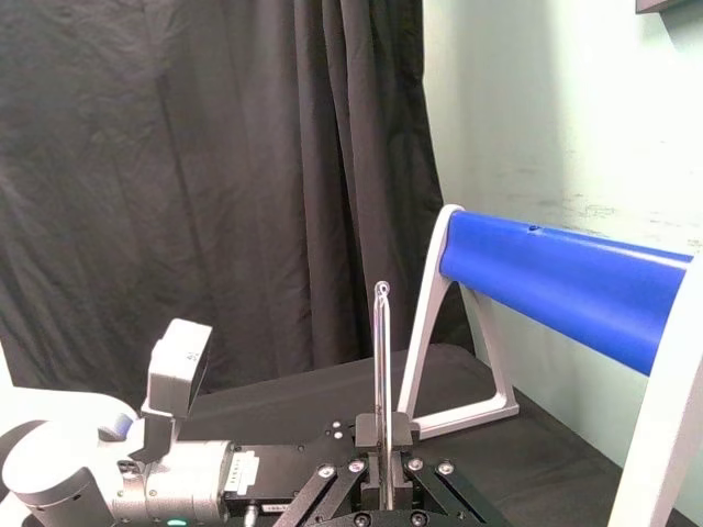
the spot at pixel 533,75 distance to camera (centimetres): 84
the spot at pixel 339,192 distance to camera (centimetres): 99
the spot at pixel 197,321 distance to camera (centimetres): 120
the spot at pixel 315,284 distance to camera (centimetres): 103
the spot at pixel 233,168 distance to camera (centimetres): 111
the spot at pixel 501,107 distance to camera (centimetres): 96
